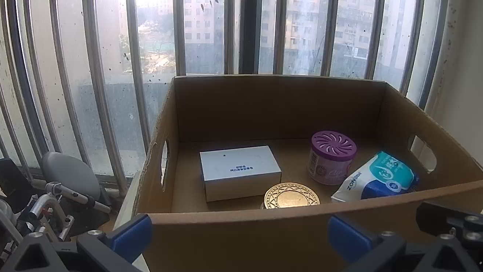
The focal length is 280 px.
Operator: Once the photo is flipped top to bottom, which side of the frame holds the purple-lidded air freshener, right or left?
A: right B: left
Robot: A: right
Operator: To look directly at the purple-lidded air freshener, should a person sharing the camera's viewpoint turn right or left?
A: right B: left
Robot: A: right
